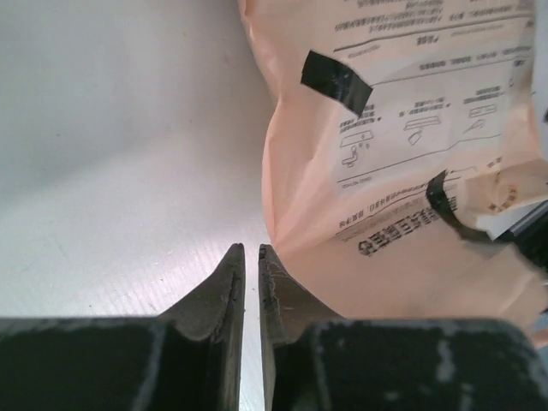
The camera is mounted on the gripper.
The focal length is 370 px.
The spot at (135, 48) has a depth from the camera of 8 in.
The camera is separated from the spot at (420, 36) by 8 in.
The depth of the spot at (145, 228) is 9 in.
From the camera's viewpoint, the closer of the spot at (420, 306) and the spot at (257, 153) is the spot at (420, 306).
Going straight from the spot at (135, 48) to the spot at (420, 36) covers 6 in.
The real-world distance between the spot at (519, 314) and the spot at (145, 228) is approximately 9 in.
